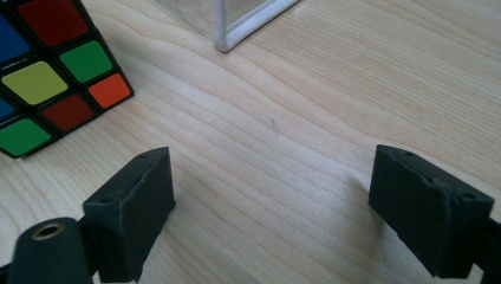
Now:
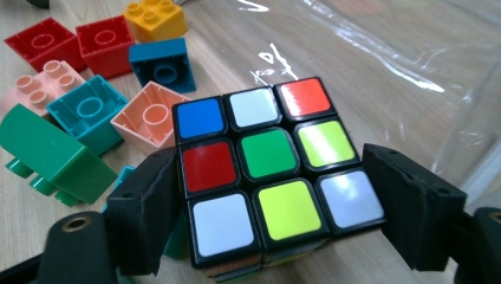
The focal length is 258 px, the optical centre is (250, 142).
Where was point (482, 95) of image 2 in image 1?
out of view
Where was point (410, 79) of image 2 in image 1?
out of view
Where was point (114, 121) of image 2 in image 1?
out of view
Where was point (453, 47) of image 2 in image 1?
out of view
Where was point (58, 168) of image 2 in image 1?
out of view
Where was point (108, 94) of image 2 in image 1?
out of view
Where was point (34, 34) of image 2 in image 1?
out of view
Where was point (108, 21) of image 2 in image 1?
out of view
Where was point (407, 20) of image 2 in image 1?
out of view
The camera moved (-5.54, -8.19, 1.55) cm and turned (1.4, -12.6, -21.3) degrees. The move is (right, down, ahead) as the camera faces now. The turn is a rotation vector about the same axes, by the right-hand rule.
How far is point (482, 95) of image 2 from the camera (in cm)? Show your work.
In image 1: out of view, so can't triangulate
Depth by eye: about 16.6 cm
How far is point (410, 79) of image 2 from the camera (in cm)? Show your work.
In image 1: out of view, so can't triangulate
Depth by eye: about 17.3 cm
